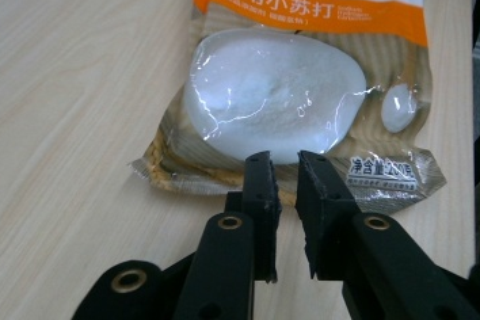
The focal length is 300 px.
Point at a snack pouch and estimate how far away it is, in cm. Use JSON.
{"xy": [254, 102], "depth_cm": 14.5}
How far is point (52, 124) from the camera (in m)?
0.168
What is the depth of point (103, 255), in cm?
13.6
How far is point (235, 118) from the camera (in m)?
0.141
